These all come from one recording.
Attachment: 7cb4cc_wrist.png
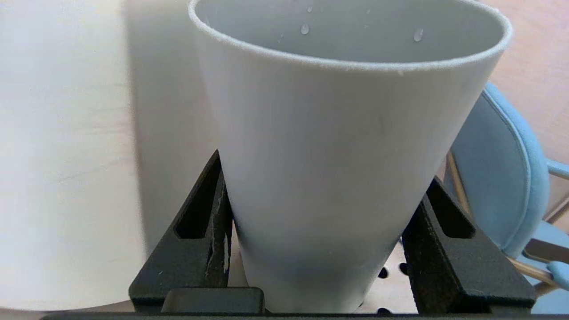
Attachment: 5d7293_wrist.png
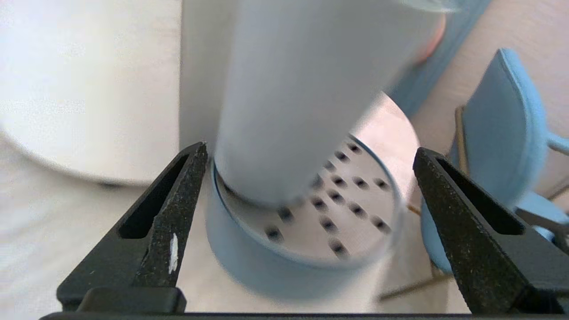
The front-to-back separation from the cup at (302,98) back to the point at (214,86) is 0.045 meters.
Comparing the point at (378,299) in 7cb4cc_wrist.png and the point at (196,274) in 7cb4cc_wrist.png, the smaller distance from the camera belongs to the point at (196,274) in 7cb4cc_wrist.png.
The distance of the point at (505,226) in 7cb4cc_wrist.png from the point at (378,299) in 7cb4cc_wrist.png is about 0.658 meters.
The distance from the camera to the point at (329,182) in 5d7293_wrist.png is 0.175 meters.
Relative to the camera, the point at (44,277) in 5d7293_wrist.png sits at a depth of 0.145 meters.
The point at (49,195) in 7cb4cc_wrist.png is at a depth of 0.114 meters.
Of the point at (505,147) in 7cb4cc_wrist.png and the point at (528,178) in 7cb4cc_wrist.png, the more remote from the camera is the point at (505,147) in 7cb4cc_wrist.png.
